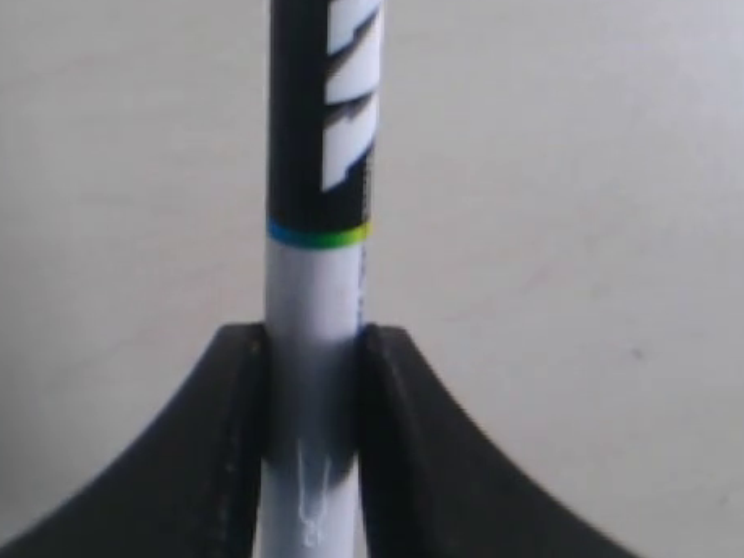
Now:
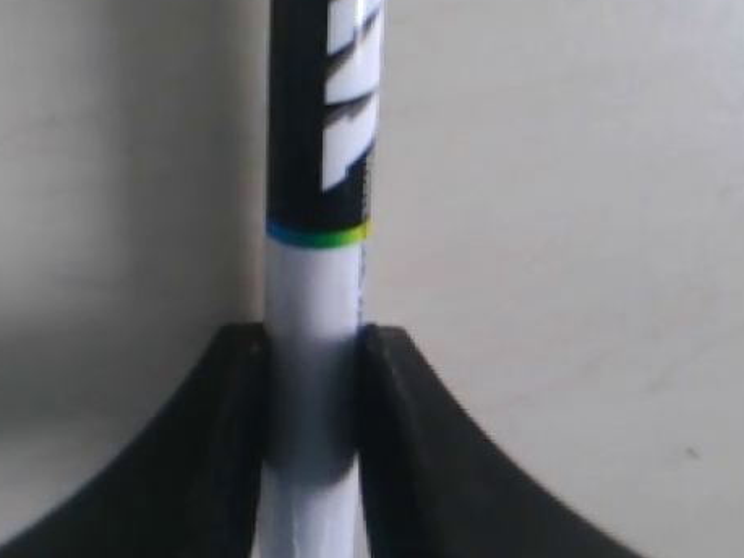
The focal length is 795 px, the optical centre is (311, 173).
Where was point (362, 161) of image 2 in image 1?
moved
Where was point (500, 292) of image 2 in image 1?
[444, 198]
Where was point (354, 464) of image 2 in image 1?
moved
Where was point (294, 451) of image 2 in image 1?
moved
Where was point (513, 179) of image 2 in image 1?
[444, 98]
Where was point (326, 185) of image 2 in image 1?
moved
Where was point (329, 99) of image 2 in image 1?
moved
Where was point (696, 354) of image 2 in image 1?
[616, 251]
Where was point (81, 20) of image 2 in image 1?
out of view
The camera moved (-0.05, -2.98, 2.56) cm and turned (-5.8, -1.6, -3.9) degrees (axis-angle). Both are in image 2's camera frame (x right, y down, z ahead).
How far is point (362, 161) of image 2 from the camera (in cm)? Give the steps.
Match in image 1: it moved, so can't triangulate
Estimated depth ≈ 9.8 cm
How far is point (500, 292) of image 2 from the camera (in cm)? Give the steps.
Match in image 1: (444, 198)
Lens distortion: small
Corrected for the turn = (444, 198) rotated by (5.8, 1.6, 3.9) degrees = (468, 127)
Disparity in y = 127 − 292 = -165 px
Pixels from centre = 127 − 173 = -46 px
Depth = (focal length × move down − pixels from centre × move ahead) ÷ disparity = (795 × (-2.98) − (-46) × 2.56) ÷ (-165) = (-2369.1 − (-117.76)) ÷ (-165) = -2251.34 ÷ (-165) = 13.6 cm
